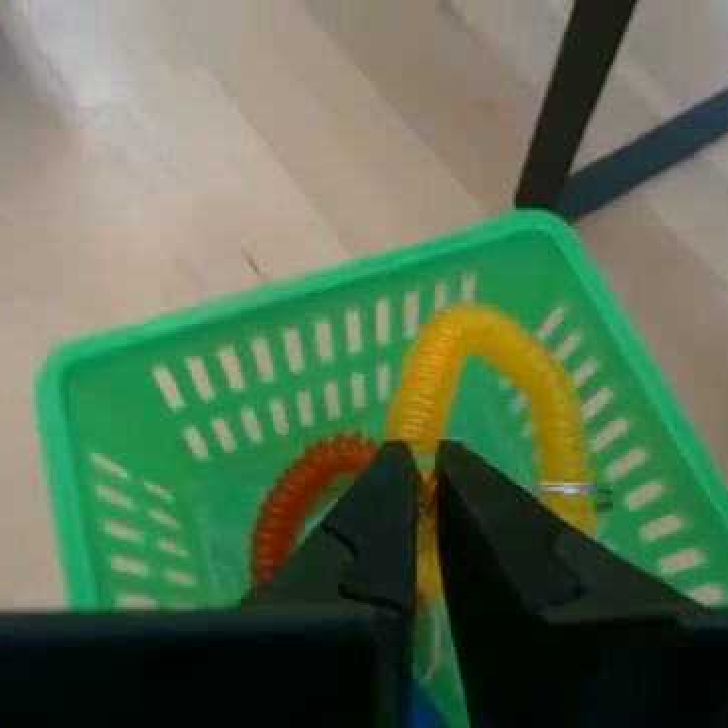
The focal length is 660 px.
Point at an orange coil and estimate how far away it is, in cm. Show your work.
Location: (300, 508)
Endpoints: (253, 554), (357, 433)
Size in pixels = √((357 − 253)² + (554 − 433)²) = 160 px
True size ≈ 3.8 cm
Distance from the camera = focal length × true size / size in pixels = 660 × 3.8 / 160 = 15.7 cm
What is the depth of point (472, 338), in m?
0.117
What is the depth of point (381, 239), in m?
0.210
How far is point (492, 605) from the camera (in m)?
0.074
